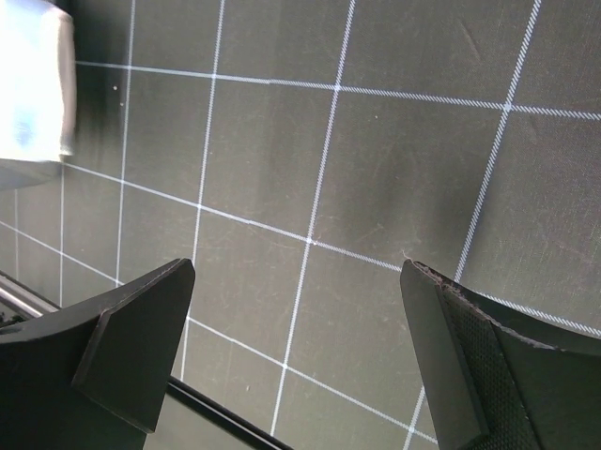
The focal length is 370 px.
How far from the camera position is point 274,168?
10.96 inches

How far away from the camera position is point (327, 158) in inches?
10.11

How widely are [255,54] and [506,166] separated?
0.622 ft

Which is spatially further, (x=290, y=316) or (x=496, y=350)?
(x=290, y=316)

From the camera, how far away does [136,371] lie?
100mm

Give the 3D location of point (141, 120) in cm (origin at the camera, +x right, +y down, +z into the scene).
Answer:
(-15.0, -9.8, 34.2)

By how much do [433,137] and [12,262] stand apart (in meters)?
0.561

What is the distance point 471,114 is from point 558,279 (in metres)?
0.104

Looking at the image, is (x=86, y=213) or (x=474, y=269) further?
(x=86, y=213)

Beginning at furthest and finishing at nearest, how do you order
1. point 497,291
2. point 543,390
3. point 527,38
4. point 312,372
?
point 312,372 → point 497,291 → point 527,38 → point 543,390

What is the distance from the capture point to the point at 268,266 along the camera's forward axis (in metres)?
0.293

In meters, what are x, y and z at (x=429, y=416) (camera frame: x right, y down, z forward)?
(0.086, 0.130, 0.246)

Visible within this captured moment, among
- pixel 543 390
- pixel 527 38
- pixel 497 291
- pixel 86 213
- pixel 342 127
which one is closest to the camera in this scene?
pixel 543 390

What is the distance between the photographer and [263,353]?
1.011 feet

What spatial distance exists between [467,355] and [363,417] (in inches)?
8.18

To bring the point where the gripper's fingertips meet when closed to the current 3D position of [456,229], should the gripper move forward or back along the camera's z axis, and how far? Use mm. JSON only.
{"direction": "forward", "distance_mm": 73}

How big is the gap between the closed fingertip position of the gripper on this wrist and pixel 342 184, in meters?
0.119

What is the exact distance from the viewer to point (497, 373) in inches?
3.08

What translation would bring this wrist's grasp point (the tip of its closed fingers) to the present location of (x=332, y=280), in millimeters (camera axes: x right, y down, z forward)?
(25, 23, 118)

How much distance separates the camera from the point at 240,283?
0.310m

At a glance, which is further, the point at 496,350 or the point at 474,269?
the point at 474,269

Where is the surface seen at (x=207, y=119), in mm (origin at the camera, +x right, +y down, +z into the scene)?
(-79, -87, 304)

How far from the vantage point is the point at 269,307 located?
0.299m

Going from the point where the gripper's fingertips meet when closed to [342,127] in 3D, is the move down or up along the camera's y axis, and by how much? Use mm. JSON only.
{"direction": "up", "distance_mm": 83}

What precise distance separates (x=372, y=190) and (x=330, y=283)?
0.245ft

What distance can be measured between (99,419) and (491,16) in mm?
248

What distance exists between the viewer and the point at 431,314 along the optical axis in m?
0.119
